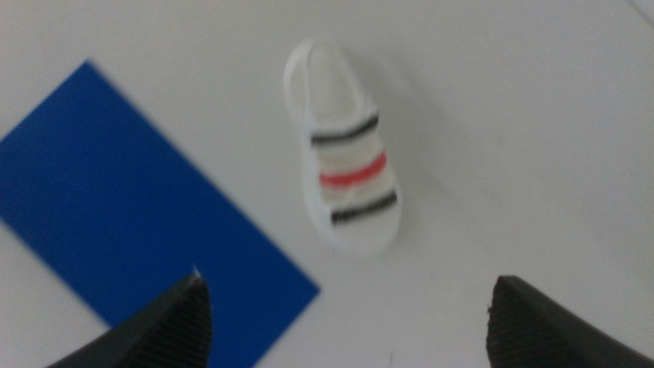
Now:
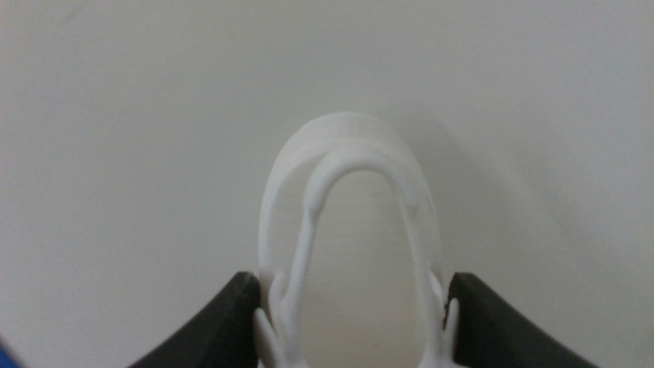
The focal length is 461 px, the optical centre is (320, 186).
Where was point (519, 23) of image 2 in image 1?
out of view
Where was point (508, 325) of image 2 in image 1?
on the gripper
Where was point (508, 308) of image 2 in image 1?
on the gripper
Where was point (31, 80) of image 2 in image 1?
[196, 45]
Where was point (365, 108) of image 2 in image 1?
[346, 38]
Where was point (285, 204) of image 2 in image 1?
[317, 85]
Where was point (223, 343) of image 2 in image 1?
on the gripper
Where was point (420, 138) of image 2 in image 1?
[373, 48]
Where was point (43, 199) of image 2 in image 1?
[210, 96]
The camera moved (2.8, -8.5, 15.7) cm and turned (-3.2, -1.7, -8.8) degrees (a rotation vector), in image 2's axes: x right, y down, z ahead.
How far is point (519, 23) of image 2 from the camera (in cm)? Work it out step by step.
In image 1: out of view, so can't triangulate
Depth by eye ≈ 14.0 cm
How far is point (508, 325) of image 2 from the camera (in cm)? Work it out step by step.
In image 1: it moves with the camera, so can't triangulate
Depth by eye ≈ 9.1 cm
